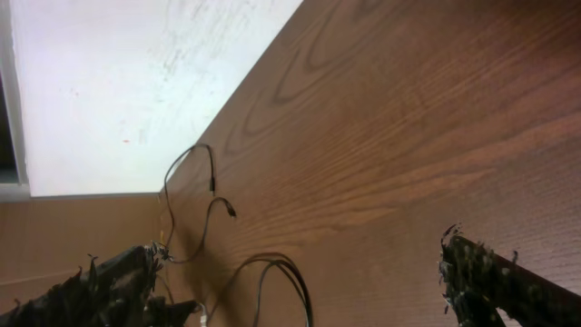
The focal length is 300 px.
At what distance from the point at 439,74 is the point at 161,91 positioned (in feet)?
1.61

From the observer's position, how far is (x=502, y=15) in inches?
10.03

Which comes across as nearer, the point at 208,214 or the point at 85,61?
the point at 85,61

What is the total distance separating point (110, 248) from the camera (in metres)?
0.89

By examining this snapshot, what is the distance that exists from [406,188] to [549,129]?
0.13 metres

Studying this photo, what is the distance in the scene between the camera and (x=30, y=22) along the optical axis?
39.2 centimetres

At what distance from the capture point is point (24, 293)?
29.06 inches

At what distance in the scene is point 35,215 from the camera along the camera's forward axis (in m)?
0.81

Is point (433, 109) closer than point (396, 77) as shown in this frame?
Yes

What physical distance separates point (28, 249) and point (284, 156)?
0.78 m

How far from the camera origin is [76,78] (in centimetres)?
49.6

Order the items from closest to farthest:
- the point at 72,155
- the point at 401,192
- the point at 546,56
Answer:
the point at 546,56 < the point at 401,192 < the point at 72,155

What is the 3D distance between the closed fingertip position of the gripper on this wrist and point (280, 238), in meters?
0.41

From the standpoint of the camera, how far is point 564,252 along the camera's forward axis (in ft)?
0.72

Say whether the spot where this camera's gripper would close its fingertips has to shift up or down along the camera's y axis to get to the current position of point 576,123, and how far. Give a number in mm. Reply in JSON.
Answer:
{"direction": "up", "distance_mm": 63}

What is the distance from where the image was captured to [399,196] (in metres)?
0.33

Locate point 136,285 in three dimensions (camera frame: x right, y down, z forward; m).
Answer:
(-0.046, 0.038, 0.089)

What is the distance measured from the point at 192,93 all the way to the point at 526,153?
54.9cm

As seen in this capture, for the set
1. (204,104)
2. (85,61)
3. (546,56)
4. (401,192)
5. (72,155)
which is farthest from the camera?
(72,155)

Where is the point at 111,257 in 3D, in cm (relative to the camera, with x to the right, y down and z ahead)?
(-53.1, 28.7, 87.7)

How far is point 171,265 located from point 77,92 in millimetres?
598

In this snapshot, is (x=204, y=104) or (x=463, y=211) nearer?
(x=463, y=211)

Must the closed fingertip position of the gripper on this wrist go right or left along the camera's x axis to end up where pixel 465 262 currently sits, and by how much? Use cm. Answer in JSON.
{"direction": "right", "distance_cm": 5.0}

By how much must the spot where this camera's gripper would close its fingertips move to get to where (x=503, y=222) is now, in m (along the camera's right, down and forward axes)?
(0.185, 0.017, 0.155)

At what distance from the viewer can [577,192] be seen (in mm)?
215

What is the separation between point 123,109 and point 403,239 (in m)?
0.57

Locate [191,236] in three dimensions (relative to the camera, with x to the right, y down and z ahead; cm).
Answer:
(-26.0, 20.1, 79.2)
